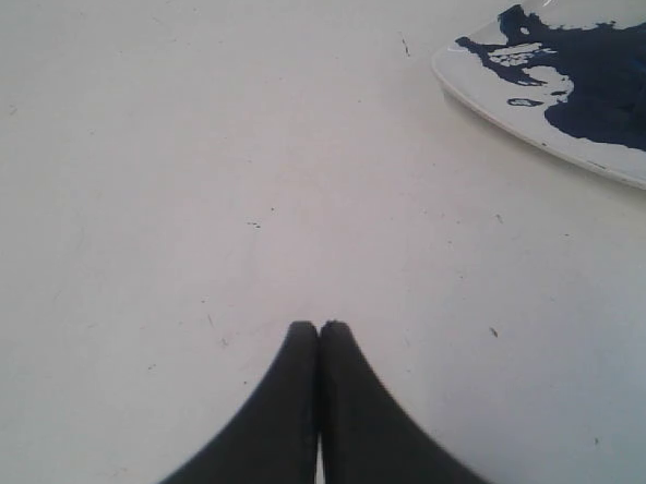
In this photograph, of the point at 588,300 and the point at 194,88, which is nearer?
the point at 588,300

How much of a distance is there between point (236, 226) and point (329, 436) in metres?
0.24

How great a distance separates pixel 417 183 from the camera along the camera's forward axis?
33.0cm

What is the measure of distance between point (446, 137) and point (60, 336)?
26.0 centimetres

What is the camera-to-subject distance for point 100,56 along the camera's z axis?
47.9 cm

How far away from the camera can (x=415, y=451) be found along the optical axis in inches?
2.84

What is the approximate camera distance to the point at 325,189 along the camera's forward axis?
1.093ft

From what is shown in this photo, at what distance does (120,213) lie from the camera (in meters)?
0.33

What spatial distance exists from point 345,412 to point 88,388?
20.4 centimetres

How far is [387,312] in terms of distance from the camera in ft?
0.87

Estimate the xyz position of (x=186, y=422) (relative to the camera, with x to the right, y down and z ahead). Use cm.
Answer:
(-5.9, 7.7, 23.4)

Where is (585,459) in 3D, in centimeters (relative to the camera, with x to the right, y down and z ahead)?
(10.0, 8.3, 21.3)

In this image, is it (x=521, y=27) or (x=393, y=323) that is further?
(x=521, y=27)

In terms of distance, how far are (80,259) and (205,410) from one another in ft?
0.42

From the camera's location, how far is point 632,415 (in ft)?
0.73

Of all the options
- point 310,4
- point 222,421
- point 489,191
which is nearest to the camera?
point 222,421

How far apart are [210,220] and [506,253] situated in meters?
0.17

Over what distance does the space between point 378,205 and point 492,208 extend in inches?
2.57

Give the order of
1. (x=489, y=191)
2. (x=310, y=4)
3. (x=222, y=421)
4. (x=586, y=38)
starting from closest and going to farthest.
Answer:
(x=222, y=421)
(x=489, y=191)
(x=586, y=38)
(x=310, y=4)

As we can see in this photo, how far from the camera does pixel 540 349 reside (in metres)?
0.25

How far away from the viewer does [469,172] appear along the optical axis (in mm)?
334

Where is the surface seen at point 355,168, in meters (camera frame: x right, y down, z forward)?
(0.021, -0.048, 0.345)

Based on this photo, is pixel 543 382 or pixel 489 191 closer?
pixel 543 382
